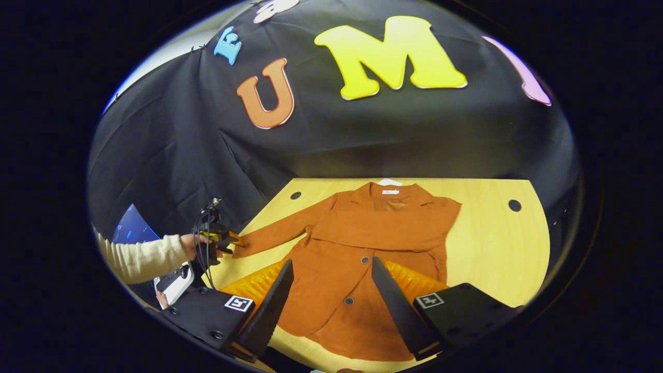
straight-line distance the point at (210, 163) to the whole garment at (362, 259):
94.9 centimeters.
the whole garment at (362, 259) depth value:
36.7 centimeters.
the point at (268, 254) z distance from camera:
48.9 centimeters.
